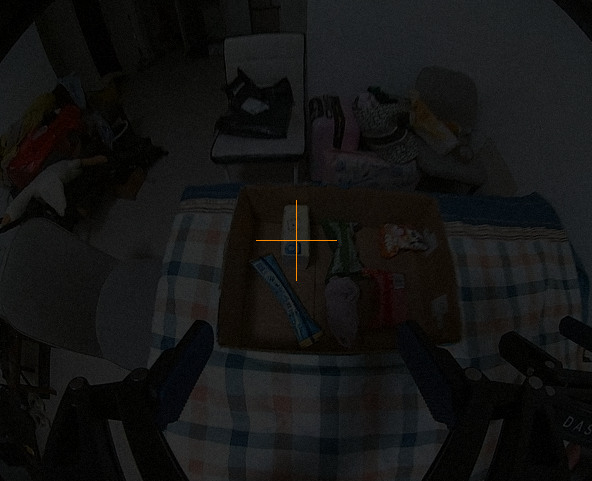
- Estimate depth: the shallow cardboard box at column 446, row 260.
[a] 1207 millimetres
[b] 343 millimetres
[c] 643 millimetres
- b
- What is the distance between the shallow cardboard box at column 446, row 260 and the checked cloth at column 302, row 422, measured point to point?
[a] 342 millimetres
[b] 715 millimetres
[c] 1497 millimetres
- a
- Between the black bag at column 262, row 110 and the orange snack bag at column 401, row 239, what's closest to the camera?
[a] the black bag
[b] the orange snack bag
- b
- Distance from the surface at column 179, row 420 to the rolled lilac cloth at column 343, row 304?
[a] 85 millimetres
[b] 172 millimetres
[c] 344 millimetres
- c
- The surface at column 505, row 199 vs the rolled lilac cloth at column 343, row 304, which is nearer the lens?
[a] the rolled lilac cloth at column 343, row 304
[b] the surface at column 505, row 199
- a
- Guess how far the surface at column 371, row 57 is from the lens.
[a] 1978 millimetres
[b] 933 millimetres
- b
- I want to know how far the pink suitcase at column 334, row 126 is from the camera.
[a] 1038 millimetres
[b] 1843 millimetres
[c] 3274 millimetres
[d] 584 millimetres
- a
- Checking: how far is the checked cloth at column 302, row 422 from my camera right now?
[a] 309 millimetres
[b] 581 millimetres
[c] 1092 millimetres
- a
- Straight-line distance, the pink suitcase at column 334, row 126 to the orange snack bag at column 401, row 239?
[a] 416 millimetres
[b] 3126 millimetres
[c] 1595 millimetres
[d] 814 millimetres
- d
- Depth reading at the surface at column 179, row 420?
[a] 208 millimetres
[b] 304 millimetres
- b
